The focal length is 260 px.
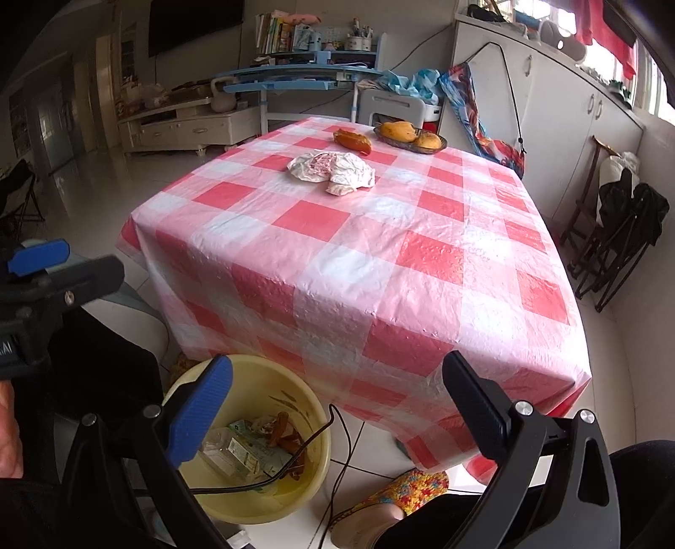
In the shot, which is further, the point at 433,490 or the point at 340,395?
the point at 433,490

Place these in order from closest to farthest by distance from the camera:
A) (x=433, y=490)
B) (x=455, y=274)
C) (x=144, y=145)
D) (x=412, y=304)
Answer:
(x=412, y=304) → (x=455, y=274) → (x=433, y=490) → (x=144, y=145)

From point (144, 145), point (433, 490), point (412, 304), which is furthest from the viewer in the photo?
point (144, 145)

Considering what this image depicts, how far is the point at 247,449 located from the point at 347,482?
0.206 metres

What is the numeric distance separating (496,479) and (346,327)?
0.143 m

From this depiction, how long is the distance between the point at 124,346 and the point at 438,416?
0.405 m

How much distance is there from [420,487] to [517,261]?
16.22 inches

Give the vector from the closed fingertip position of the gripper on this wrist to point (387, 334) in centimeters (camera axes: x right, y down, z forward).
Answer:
(3.2, -0.3, 3.8)

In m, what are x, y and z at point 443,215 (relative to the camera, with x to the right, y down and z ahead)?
(0.116, -0.075, 0.261)

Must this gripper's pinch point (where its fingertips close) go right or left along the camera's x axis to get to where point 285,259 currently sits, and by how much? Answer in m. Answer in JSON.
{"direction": "left", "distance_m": 0.040}

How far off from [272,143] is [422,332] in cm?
39.1

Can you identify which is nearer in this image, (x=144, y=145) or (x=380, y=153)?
(x=380, y=153)

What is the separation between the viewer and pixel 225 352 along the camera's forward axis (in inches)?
14.24

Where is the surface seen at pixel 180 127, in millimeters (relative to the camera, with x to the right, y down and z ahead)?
(-1117, -1109, 1349)

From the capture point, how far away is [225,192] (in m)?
0.263

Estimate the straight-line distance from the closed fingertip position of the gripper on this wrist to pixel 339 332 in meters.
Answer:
0.056

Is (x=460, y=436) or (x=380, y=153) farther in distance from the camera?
(x=380, y=153)

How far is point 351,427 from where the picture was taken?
48.3 centimetres

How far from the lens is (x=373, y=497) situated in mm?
334

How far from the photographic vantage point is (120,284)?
0.318ft

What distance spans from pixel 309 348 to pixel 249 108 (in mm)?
1657

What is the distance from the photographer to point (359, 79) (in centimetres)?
98.4

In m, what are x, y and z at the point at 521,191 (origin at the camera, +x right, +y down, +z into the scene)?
(0.328, -0.163, 0.355)

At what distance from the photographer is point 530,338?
0.149m

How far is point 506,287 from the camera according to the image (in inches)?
7.33

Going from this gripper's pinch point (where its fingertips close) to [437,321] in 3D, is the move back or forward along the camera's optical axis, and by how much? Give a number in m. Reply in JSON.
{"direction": "forward", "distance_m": 0.031}

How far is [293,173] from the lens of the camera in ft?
0.909
